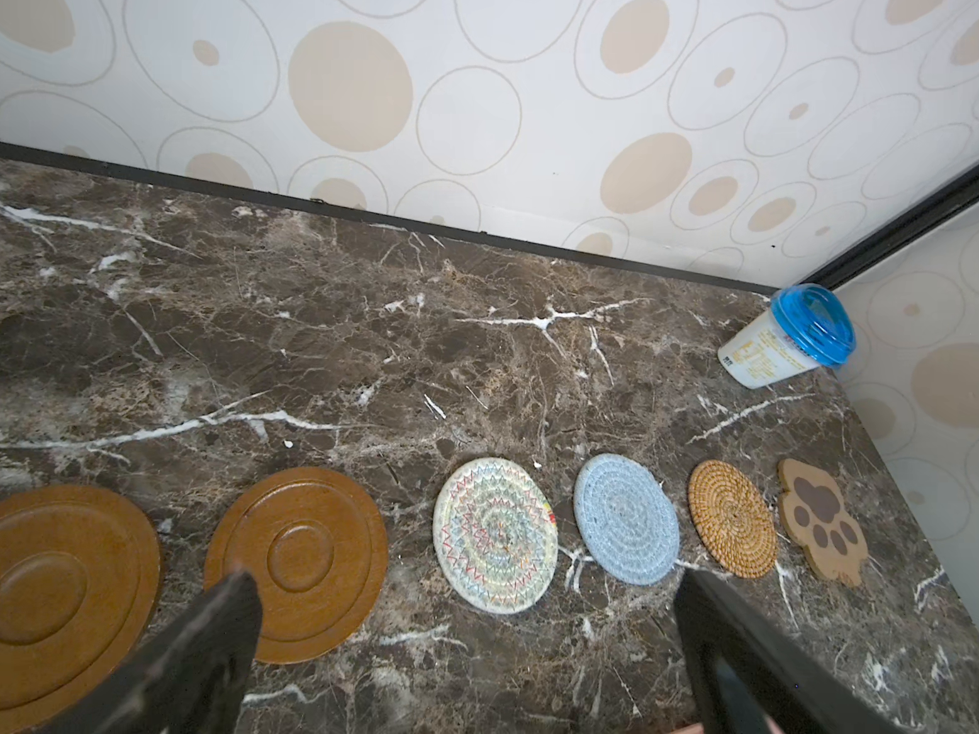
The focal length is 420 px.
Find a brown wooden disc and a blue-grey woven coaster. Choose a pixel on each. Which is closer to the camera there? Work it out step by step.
Brown wooden disc: at (300, 531), depth ≈ 28.0 cm
Blue-grey woven coaster: at (627, 520), depth ≈ 37.6 cm
Depths: 28.0 < 37.6
Closer: brown wooden disc
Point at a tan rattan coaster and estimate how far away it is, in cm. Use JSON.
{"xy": [732, 517], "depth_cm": 42.2}
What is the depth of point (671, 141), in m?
0.462
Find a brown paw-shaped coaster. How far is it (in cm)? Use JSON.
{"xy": [820, 525], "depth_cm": 45.9}
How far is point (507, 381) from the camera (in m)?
0.407
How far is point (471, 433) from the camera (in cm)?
36.8
